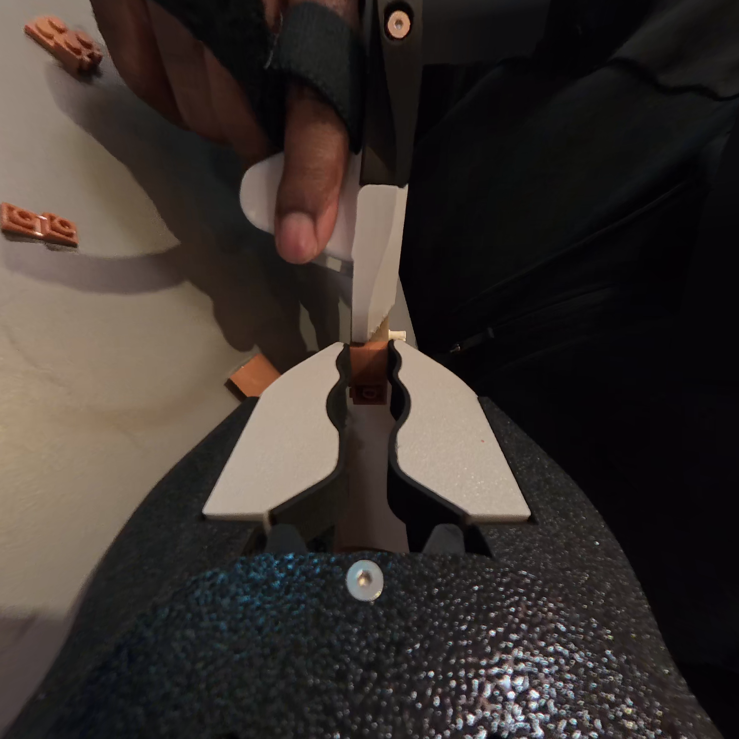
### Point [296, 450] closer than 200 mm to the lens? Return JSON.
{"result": true}

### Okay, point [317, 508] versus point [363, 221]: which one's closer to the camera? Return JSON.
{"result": "point [317, 508]"}

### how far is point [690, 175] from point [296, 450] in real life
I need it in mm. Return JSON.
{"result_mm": 242}

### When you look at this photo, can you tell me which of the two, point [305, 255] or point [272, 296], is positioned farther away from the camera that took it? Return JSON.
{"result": "point [272, 296]"}

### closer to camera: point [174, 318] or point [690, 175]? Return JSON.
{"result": "point [174, 318]"}

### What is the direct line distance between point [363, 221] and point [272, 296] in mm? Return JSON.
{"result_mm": 83}

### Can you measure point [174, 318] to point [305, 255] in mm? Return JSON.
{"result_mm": 63}

